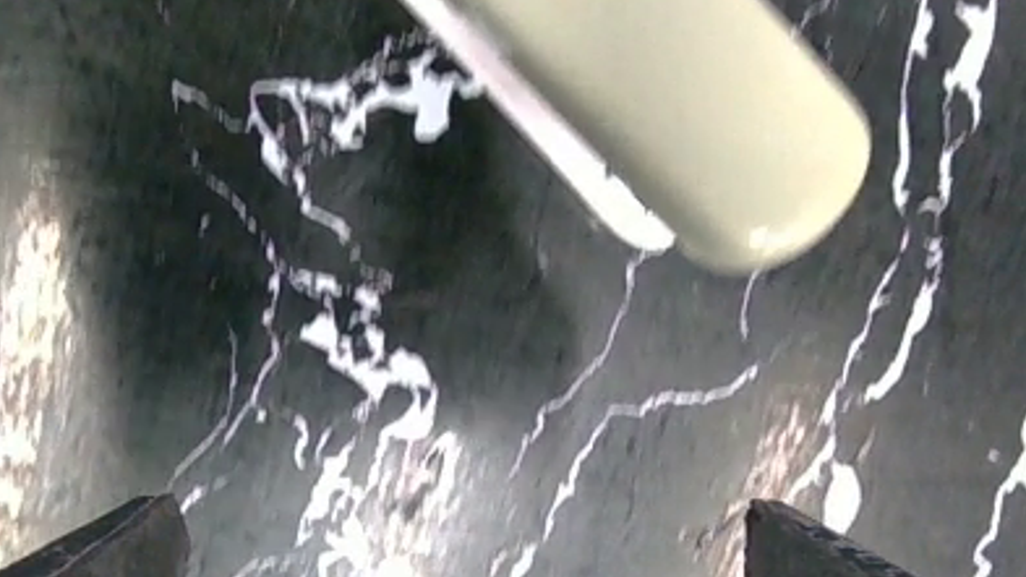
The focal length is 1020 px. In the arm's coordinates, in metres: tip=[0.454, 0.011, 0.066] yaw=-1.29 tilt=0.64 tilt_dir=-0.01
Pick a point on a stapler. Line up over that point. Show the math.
Stapler: pixel (604, 22)
Where the gripper would land: (405, 416)
Error right in the image ≈ 0.018 m
Error up in the image ≈ 0.069 m
Image right, in the arm's axes = (cos(yaw), sin(yaw)) = (cos(-1.29), sin(-1.29)) = (0.277, -0.961)
Image up, in the arm's axes = (-sin(yaw), cos(yaw)) = (0.961, 0.277)
Move = error right × image right + error up × image up = 0.018 × (0.277, -0.961) + 0.069 × (0.961, 0.277) = (0.071, 0.002) m
Target = tip + move = (0.454, 0.011) + (0.071, 0.002) = (0.525, 0.013) m
Length of the move = √(0.071² + 0.002²) = 0.071 m
Lined up already (within 0.02 m)? 0.071 ≥ 0.02, so no
